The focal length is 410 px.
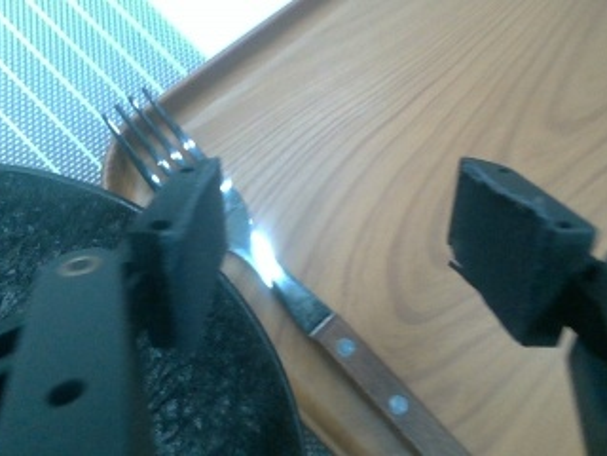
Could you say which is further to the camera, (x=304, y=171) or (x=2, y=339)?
(x=304, y=171)

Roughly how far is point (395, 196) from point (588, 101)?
0.399 ft

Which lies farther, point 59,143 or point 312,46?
point 312,46

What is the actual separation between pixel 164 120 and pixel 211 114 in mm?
20

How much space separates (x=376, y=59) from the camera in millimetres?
188

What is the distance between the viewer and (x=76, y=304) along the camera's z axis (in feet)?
0.214

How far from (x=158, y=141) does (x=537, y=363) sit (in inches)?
6.86

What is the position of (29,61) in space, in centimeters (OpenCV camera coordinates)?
(-10.9, -6.6, 16.6)

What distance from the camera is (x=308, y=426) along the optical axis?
14.1 centimetres

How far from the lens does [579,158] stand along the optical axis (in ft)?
0.636

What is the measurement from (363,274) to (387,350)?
0.099 feet

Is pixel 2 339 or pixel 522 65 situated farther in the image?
pixel 522 65

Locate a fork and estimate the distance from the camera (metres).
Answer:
(291, 293), 0.151 metres

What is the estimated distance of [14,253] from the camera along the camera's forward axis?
0.428 feet

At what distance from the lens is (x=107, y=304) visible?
6.5 cm

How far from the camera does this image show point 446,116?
0.613 ft

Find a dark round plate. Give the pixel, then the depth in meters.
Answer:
(8, 236), 0.130 meters

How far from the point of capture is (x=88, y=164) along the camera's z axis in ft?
0.521

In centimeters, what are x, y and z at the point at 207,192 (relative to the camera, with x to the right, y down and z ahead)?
(-2.2, -0.8, 9.4)
